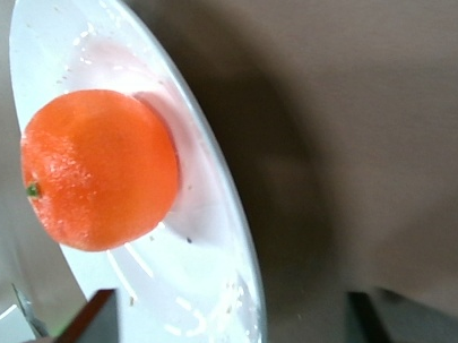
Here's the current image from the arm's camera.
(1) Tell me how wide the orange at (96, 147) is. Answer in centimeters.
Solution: 6.4cm.
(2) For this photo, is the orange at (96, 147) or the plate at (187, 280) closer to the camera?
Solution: The orange.
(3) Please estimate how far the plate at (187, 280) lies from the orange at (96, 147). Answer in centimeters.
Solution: 9.2cm.
